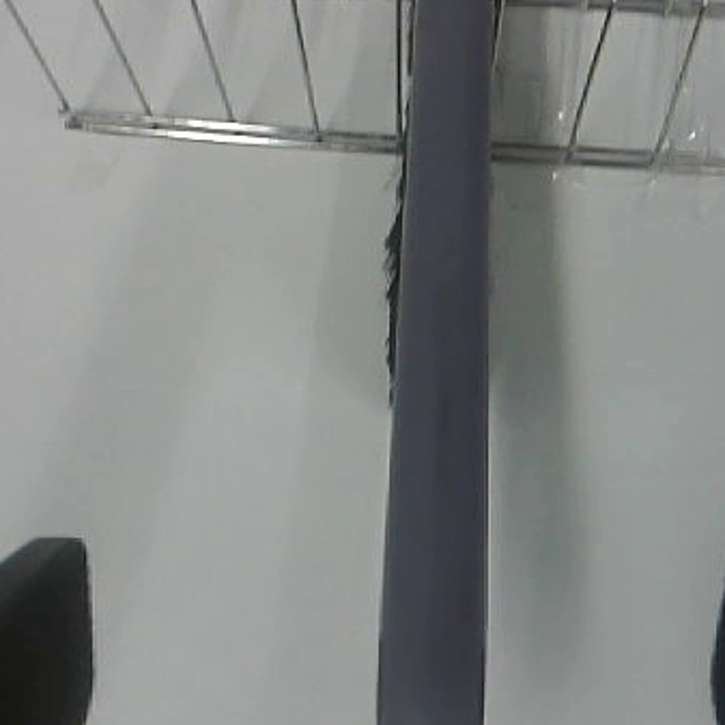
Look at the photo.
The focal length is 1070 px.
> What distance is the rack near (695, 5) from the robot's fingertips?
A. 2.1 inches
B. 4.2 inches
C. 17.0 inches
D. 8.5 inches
C.
